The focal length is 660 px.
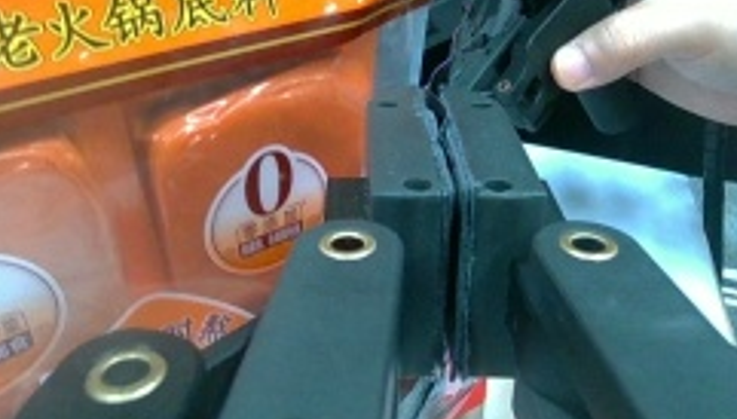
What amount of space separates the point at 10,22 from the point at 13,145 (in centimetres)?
2.3

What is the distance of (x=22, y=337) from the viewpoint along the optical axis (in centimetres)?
14.2

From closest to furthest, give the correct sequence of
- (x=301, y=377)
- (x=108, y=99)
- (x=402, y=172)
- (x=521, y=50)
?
1. (x=301, y=377)
2. (x=402, y=172)
3. (x=108, y=99)
4. (x=521, y=50)

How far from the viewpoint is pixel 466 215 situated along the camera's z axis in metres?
0.090

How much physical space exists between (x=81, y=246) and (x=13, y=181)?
0.066ft

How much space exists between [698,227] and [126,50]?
0.325m

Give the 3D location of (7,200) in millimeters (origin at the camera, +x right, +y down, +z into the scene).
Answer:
(-69, -2, 128)

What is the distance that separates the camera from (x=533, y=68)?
0.255m

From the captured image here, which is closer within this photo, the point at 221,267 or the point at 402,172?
the point at 402,172

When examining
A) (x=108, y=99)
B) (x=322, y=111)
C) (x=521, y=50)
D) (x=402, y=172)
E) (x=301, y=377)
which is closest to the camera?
(x=301, y=377)

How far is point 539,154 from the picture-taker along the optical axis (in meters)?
0.393

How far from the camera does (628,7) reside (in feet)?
0.864

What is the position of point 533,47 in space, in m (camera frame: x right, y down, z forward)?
(0.065, -0.063, 0.254)

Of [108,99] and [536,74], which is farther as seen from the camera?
[536,74]

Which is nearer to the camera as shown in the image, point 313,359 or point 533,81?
point 313,359

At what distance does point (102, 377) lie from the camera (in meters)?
0.062

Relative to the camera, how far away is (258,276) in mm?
176

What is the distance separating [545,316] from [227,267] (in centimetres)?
10.7

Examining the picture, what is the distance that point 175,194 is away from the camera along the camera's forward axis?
0.148 metres

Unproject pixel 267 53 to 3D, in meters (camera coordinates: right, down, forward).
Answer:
(-0.022, -0.035, 0.146)

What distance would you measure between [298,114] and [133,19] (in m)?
0.043

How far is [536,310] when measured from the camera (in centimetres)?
7.8

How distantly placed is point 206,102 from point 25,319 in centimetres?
5.9
